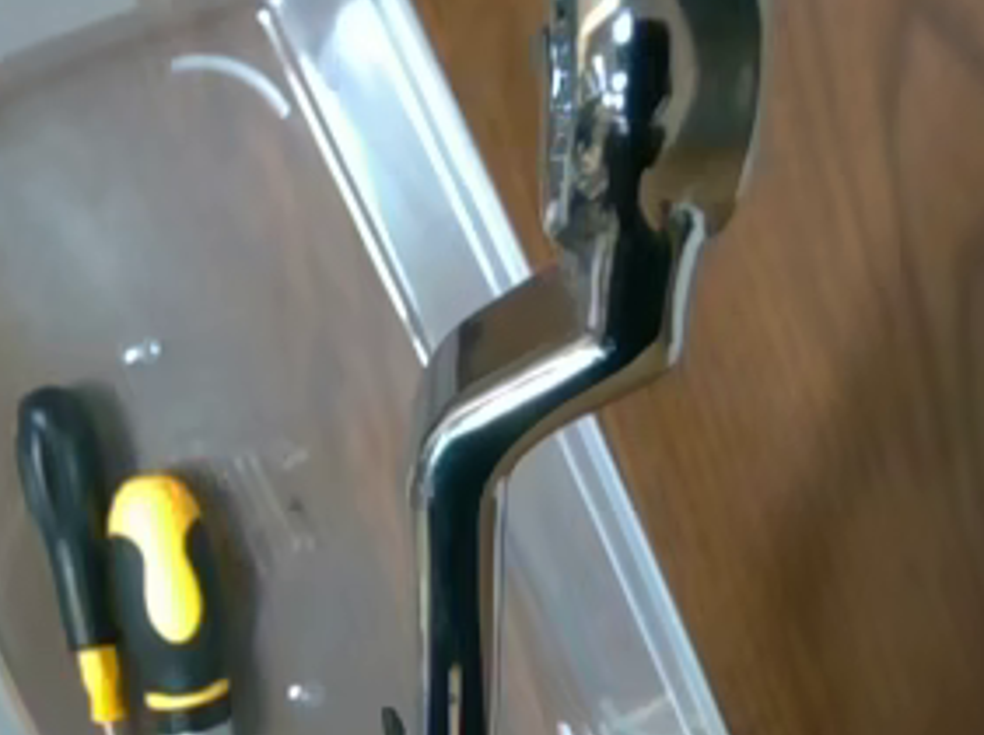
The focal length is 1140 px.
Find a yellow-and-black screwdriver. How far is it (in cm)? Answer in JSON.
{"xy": [159, 540], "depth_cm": 33.7}
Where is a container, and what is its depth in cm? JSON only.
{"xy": [36, 138], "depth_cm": 34.1}
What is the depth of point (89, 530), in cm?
33.5
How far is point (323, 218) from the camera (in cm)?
36.0
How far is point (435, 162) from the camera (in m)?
0.272
